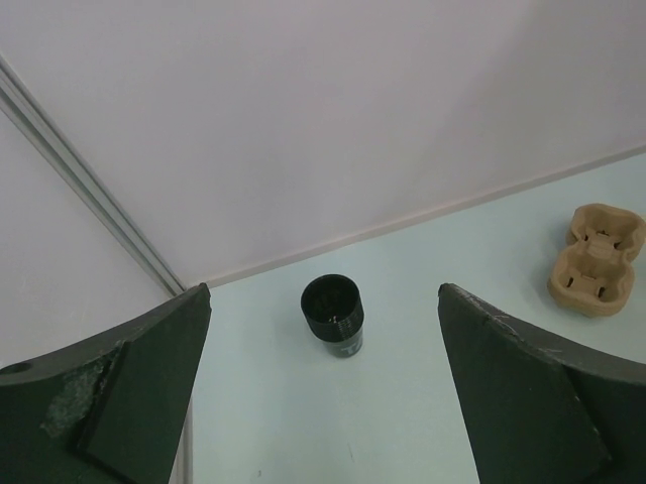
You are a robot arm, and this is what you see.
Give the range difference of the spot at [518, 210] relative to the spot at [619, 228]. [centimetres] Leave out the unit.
13.5
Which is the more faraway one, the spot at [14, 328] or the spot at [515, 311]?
spot at [515, 311]
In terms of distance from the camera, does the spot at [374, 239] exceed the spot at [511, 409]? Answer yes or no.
Yes
